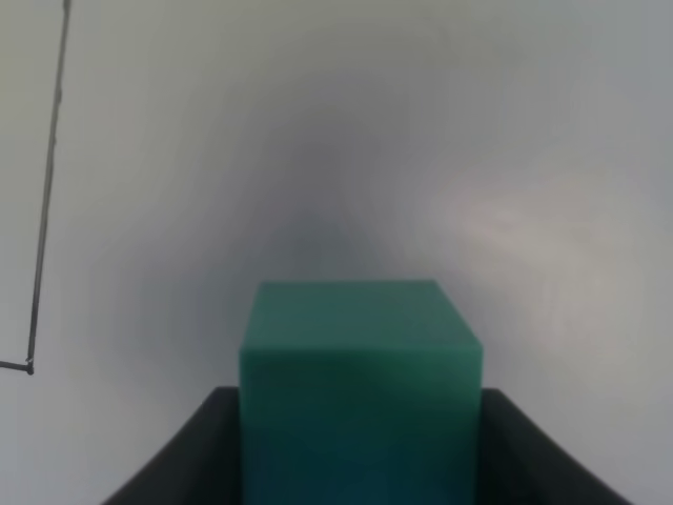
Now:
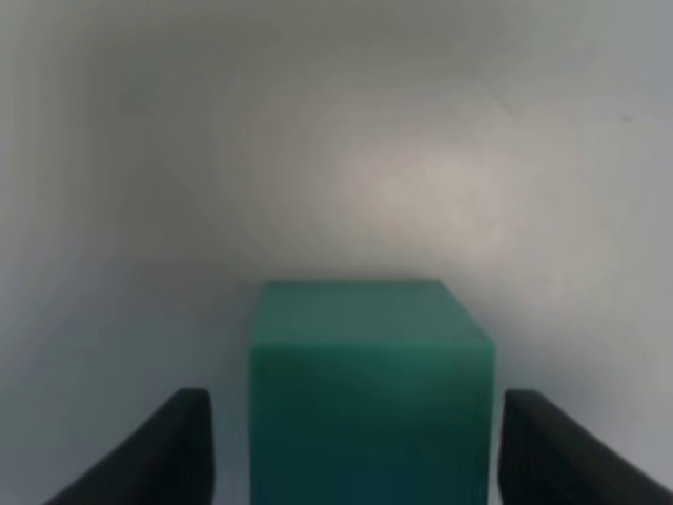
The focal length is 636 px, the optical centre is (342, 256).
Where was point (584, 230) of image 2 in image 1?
[484, 110]
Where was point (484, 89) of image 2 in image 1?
[441, 16]
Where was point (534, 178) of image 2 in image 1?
[460, 72]
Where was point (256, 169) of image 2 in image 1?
[307, 35]
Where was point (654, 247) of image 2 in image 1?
[524, 130]
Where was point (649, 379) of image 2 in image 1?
[509, 214]
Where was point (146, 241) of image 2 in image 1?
[240, 64]
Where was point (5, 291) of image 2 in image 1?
[160, 76]
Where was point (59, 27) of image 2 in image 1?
out of view
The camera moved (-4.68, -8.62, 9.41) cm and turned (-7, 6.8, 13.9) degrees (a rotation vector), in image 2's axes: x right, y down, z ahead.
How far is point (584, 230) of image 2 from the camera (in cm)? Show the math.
Same point in image 1: (484, 110)
Lens distortion: small
Without the rotation = (484, 110) rotated by (7, -6.8, -13.9) degrees = (362, 7)
Shift in y = 7 - 230 = -223 px
Pixels from centre = 7 - 256 = -249 px
Depth = (focal length * move down - pixels from centre * move ahead) / shift = (636 * (-8.62) - (-249) * 9.41) / (-223) = (-5482.32 - (-2343.09)) / (-223) = -3139.23 / (-223) = 14.1 cm
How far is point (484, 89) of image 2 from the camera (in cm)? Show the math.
Same point in image 1: (441, 16)
Lens distortion: small
Without the rotation = (441, 16) rotated by (7, -6.8, -13.9) degrees = (296, -84)
Shift in x = 296 - 484 = -188 px
Pixels from centre = 296 - 342 = -46 px
Depth = (focal length * move right - pixels from centre * move ahead) / shift = (636 * (-4.68) - (-46) * 9.41) / (-188) = (-2976.48 - (-432.86)) / (-188) = -2543.62 / (-188) = 13.5 cm
